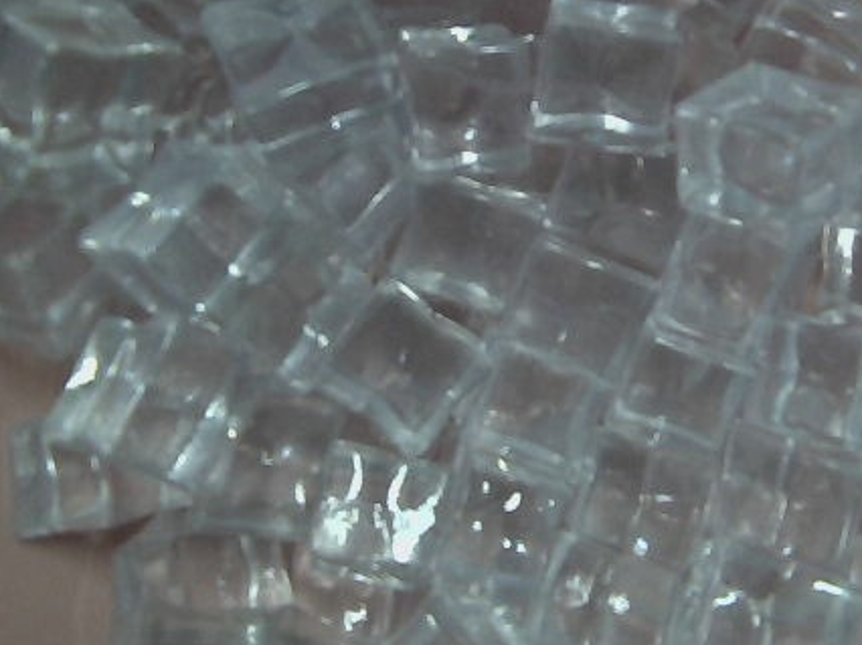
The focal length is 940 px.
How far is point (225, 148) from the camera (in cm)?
14.3
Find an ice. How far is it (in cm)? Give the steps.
Location: (608, 55)
Opposite edges: (539, 64), (675, 83)
Size in the image = sqrt((675 - 539)^2 + (83 - 64)^2) = 137 px
True size: about 2.3 cm
Depth = focal length * true size / size in the image = 940 * 2.3 / 137 = 15.8 cm
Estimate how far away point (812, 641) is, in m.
0.156
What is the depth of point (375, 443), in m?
0.155
